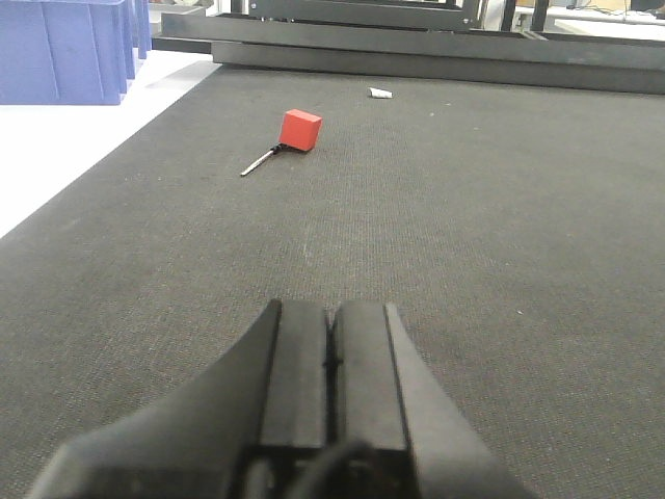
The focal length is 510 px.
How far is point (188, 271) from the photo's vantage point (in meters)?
0.366

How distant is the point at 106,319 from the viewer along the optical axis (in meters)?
0.316

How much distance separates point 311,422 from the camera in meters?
0.077

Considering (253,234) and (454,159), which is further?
(454,159)

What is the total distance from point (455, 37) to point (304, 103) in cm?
36.7

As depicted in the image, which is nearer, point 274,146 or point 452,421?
point 452,421

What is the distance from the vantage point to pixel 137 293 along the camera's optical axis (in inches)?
13.44

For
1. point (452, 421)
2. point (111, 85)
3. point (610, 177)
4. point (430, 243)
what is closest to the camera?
point (452, 421)

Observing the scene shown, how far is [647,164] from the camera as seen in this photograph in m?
0.624

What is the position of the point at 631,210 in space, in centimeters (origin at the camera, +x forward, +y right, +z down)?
(50.2, 30.1, -1.6)

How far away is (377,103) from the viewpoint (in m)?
0.804

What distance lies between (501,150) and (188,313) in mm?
469

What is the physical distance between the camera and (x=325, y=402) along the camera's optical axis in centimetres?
8.3

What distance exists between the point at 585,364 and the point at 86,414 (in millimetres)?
272

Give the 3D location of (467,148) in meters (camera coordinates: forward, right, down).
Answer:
(0.643, 0.183, -0.098)

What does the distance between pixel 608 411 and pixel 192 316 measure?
0.784 ft

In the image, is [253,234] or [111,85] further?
[111,85]

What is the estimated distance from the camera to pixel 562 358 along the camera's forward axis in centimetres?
30.3

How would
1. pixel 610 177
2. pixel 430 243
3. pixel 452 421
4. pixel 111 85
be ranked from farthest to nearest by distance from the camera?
pixel 111 85 → pixel 610 177 → pixel 430 243 → pixel 452 421

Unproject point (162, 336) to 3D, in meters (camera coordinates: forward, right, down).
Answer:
(0.304, -0.093, 0.065)

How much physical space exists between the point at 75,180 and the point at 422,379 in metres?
0.508

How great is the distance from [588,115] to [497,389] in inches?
26.26

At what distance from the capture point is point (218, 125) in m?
0.681
